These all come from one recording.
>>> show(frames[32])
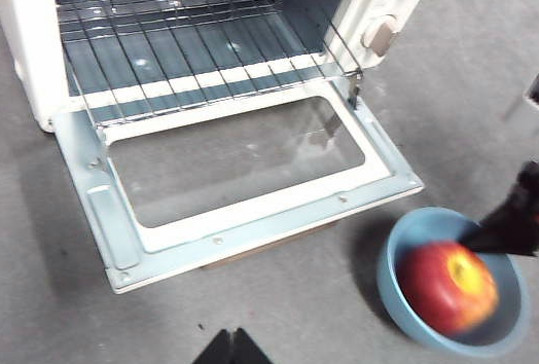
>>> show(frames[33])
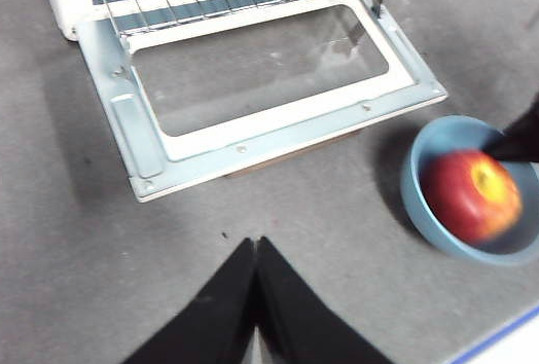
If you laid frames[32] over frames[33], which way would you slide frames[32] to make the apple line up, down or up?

up

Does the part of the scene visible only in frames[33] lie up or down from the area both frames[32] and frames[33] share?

down

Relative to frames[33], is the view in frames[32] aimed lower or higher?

higher

